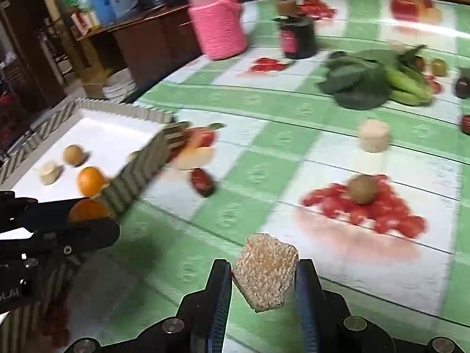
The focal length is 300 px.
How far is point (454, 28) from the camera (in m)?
0.353
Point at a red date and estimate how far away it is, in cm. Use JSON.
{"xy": [203, 181], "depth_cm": 24.5}
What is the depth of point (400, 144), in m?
0.247
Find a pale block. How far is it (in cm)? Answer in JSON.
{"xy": [375, 135], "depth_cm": 23.4}
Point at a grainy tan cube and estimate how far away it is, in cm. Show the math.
Location: (265, 277)
Edges: (248, 305), (279, 240)
Size in pixels = √((279 - 248)² + (305 - 240)²) = 72 px
Real size ≈ 2.9 cm
Distance from the camera = focal length · real size / size in pixels = 300 · 2.9 / 72 = 12.1 cm
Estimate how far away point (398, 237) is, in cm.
18.8
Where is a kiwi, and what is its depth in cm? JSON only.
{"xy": [363, 188], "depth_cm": 20.0}
